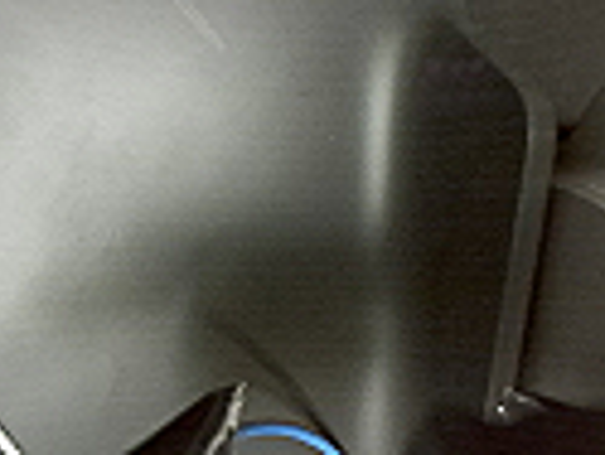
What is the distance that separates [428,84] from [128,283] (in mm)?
125

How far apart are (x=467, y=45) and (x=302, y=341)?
0.393 feet

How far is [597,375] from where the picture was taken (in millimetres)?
122

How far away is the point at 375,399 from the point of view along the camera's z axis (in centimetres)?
16.8

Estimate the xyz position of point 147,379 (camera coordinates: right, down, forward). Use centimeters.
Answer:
(-5.3, 5.2, 14.4)

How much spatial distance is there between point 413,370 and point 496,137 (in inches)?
3.51

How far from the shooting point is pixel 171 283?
0.145 metres

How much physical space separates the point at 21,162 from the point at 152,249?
0.153ft

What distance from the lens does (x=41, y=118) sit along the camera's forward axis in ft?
0.435

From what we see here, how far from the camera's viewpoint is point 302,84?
0.155 m

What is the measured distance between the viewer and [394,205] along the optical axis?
162mm

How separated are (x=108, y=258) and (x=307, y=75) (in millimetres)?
93

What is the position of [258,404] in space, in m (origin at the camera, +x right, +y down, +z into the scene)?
(-0.016, 0.065, 0.157)

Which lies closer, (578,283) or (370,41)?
(578,283)

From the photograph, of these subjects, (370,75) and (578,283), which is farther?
(370,75)

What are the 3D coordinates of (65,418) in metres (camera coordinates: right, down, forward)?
(-0.077, 0.062, 0.137)

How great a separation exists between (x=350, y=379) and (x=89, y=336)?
0.096 metres

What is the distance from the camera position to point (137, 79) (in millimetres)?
140

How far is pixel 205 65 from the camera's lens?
14.6 cm

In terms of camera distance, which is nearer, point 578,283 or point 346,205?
point 578,283

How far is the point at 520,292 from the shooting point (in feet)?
0.451
